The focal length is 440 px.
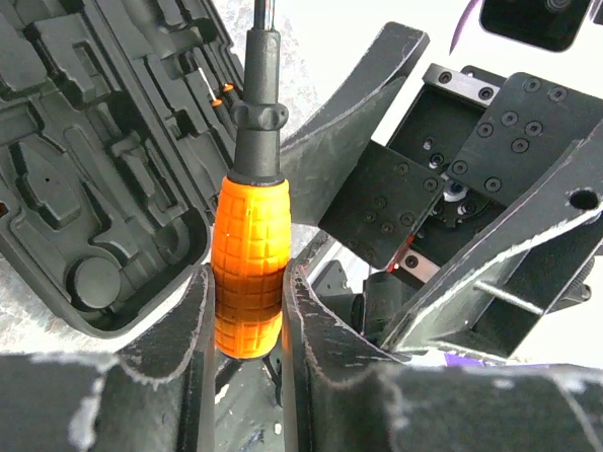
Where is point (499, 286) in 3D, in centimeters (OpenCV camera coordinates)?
(6.8, 2.1, 15.9)

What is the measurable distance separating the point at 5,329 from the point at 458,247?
0.259 metres

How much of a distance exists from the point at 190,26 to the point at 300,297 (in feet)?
1.299

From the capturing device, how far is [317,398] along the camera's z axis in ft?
0.228

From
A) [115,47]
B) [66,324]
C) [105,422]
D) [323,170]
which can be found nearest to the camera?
[105,422]

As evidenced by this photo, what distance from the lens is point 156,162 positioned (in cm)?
33.9

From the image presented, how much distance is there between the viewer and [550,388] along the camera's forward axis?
34mm

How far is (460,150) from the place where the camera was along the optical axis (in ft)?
0.626

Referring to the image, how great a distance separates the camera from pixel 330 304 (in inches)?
19.54

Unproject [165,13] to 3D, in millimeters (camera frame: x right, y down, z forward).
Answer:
(-122, -191, 381)

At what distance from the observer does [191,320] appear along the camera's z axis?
0.094 m

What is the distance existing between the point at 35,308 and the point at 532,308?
273 millimetres

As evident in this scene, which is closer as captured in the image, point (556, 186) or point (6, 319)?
point (556, 186)

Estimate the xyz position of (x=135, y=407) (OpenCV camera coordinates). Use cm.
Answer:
(-1.7, 1.9, 4.4)

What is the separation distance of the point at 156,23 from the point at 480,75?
0.299 m

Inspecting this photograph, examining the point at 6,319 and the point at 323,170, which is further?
the point at 6,319

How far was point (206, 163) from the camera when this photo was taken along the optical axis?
404 millimetres

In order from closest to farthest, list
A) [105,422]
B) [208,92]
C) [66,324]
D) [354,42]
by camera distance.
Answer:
[105,422]
[66,324]
[208,92]
[354,42]

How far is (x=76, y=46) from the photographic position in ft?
0.987

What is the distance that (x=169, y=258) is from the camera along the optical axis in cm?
35.6

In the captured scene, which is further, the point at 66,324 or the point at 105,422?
the point at 66,324

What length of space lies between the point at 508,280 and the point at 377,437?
14.0cm
